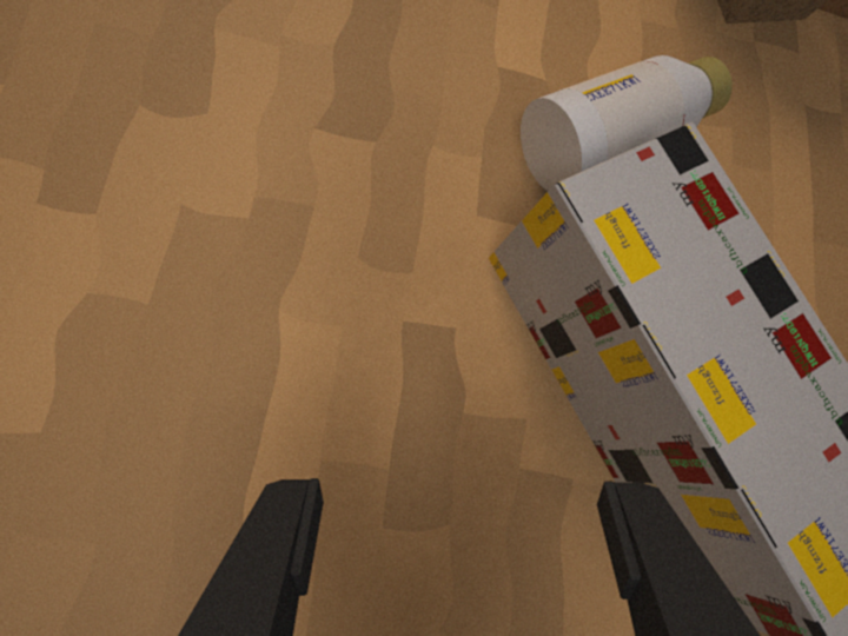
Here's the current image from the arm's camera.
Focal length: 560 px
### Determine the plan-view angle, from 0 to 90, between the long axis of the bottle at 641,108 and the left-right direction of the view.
27°

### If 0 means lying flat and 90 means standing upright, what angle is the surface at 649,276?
0°

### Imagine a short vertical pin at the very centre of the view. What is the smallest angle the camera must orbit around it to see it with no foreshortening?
72°

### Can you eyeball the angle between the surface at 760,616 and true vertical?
0°

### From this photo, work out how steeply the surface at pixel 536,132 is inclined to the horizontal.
90°

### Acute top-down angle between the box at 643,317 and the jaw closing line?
61°

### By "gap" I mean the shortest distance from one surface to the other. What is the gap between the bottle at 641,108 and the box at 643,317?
0.7 centimetres

